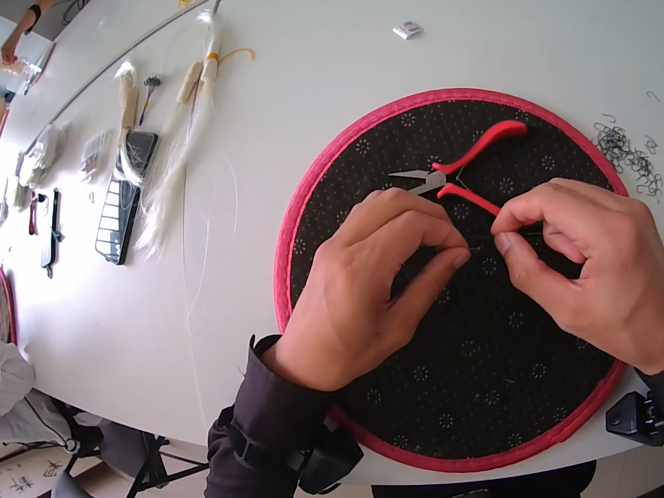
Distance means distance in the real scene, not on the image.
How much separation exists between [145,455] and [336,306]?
1.107 meters

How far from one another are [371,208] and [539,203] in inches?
3.46

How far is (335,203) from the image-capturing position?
0.840 feet

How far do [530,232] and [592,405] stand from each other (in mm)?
153

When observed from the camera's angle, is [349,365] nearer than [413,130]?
Yes

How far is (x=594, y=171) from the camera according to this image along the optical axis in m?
0.192

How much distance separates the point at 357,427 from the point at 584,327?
180 mm

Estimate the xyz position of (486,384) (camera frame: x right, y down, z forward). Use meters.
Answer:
(0.110, 0.098, 0.208)

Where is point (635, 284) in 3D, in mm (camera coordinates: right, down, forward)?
(133, 13, 101)

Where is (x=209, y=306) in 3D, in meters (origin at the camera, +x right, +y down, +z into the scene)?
(-0.121, 0.053, 0.307)

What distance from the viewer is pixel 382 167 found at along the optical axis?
249mm

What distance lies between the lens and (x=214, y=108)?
1.061 ft

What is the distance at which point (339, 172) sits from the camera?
25.9 centimetres

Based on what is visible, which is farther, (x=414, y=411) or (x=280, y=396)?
(x=414, y=411)

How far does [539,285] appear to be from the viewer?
0.146 m

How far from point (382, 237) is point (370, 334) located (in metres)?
0.051

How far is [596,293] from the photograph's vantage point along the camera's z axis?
0.121 metres

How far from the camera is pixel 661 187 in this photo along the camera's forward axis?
0.584ft

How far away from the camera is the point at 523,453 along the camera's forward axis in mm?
187

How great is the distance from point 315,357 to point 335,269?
5.3 centimetres
